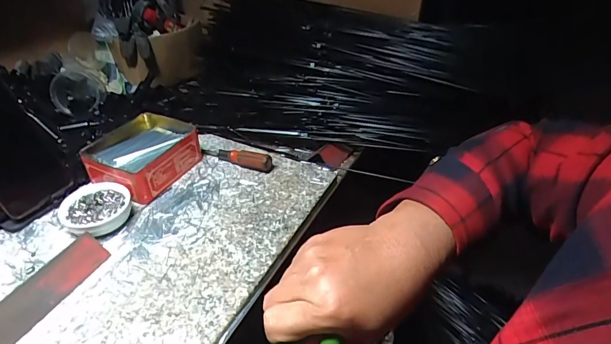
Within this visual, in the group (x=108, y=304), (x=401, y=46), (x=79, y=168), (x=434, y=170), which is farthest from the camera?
(x=401, y=46)

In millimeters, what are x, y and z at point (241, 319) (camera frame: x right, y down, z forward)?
(-59, 136, 355)

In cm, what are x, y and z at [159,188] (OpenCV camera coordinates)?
(-18.4, 2.1, 48.3)

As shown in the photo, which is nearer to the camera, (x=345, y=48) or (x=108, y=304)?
(x=108, y=304)

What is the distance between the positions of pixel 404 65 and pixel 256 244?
360 mm

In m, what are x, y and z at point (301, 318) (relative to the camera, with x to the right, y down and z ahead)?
(-0.002, 0.088, 0.229)

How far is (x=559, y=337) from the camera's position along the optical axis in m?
0.199

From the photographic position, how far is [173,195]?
0.488m

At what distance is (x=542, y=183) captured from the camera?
0.293m

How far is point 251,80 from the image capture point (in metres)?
0.642

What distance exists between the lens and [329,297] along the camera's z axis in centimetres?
22.7

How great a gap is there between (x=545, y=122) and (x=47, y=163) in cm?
54.8

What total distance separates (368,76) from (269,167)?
23.0 centimetres

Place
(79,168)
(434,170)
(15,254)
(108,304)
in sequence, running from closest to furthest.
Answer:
(434,170), (108,304), (15,254), (79,168)

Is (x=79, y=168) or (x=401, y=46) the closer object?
(x=79, y=168)

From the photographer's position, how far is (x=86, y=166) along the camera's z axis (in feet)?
1.556

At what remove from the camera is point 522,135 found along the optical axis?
1.085ft

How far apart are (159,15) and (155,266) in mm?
509

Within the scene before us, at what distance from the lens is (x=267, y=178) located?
20.29 inches

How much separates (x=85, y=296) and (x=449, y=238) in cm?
33.6

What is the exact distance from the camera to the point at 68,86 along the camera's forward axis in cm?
64.6

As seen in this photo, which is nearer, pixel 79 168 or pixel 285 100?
pixel 79 168
